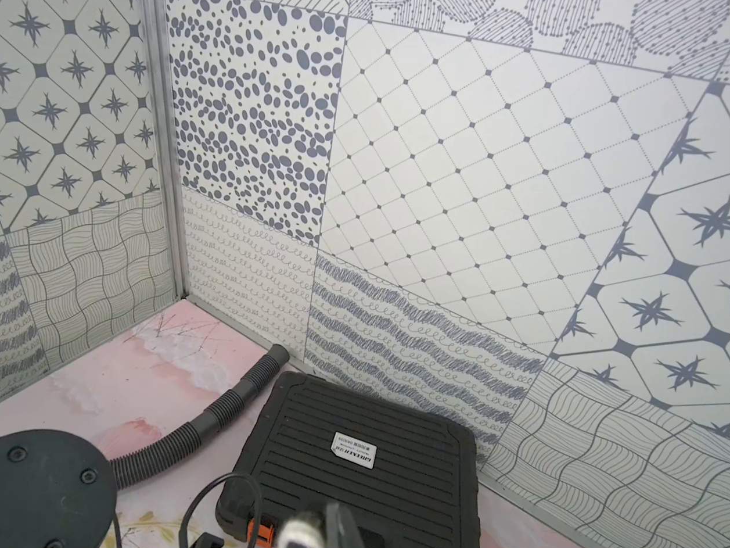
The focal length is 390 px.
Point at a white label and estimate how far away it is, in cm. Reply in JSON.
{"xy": [349, 447], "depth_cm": 62.9}
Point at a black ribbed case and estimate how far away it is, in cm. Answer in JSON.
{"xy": [407, 498], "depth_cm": 57.6}
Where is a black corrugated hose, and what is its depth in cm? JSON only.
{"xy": [140, 465], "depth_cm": 60.3}
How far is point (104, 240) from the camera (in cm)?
81.4
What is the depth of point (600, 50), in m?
0.410
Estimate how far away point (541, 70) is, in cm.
44.4
